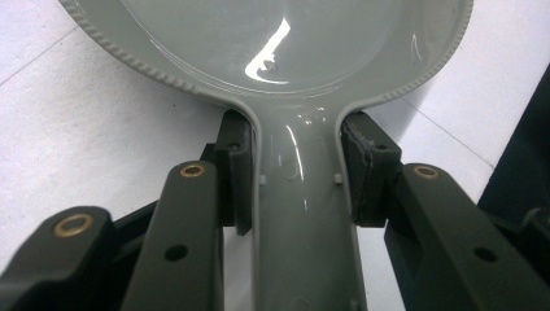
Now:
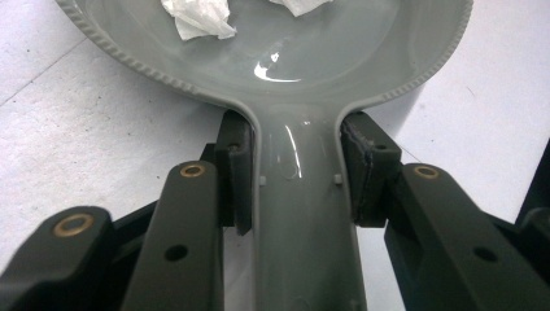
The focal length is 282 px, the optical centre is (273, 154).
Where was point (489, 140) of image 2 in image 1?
[474, 89]
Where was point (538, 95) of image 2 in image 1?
[525, 51]
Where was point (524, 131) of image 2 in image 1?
[509, 82]
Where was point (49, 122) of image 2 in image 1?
[88, 60]
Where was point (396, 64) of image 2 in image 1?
[382, 16]
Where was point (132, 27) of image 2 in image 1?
out of view
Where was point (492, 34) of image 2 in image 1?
out of view
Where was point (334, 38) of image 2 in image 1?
out of view
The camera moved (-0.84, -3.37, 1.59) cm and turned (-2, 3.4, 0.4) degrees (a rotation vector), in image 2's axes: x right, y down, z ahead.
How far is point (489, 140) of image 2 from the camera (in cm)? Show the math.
In image 1: (474, 89)
Lens distortion: small
Corrected for the turn = (474, 89) rotated by (2, -3.4, -0.4) degrees = (451, 80)
Disparity in y = 80 - 140 = -60 px
Pixels from centre = 80 - 154 = -74 px
Depth = (focal length * move down - pixels from centre * move ahead) / disparity = (282 * (-3.37) - (-74) * 1.59) / (-60) = (-950.34 - (-117.66)) / (-60) = -832.68 / (-60) = 13.9 cm
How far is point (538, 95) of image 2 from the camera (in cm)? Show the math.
In image 1: (525, 51)
Lens distortion: small
Corrected for the turn = (525, 51) rotated by (2, -3.4, -0.4) degrees = (499, 43)
Disparity in y = 43 - 95 = -52 px
Pixels from centre = 43 - 154 = -111 px
Depth = (focal length * move down - pixels from centre * move ahead) / disparity = (282 * (-3.37) - (-111) * 1.59) / (-52) = (-950.34 - (-176.49)) / (-52) = -773.85 / (-52) = 14.9 cm
